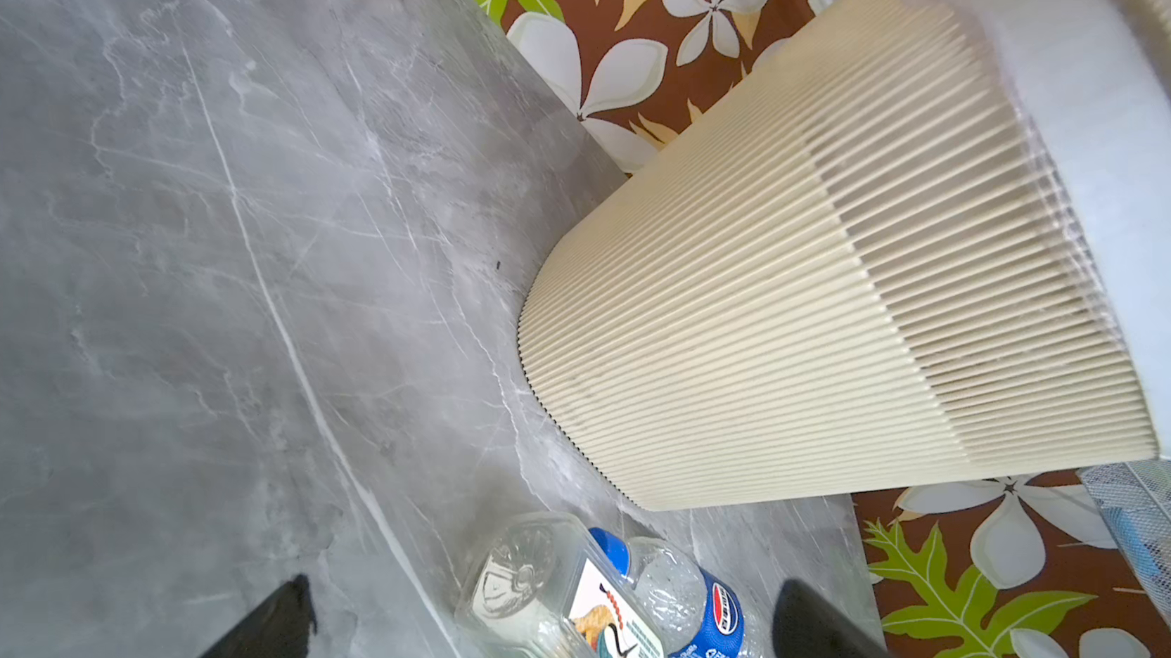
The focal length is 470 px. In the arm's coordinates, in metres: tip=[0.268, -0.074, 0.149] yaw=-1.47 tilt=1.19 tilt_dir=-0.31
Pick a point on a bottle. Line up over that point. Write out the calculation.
Bottle: pixel (554, 616)
Going straight down, the gripper lands at: (276, 639)
Offset right in the picture ≈ 0.083 m
Offset up in the picture ≈ 0.007 m
Picture right, in the arm's axes = (cos(yaw), sin(yaw)) = (cos(-1.47), sin(-1.47)) = (0.101, -0.995)
Picture up, in the arm's axes = (-sin(yaw), cos(yaw)) = (0.995, 0.101)
Move = offset right · picture right + offset up · picture up = 0.083 · (0.101, -0.995) + 0.007 · (0.995, 0.101) = (0.015, -0.082) m
Target = tip + move = (0.268, -0.074) + (0.015, -0.082) = (0.283, -0.156) m
Length of the move = √(0.015² + (-0.082)²) = 0.083 m
Lined up already (within 0.02 m)? 0.083 ≥ 0.02, so no
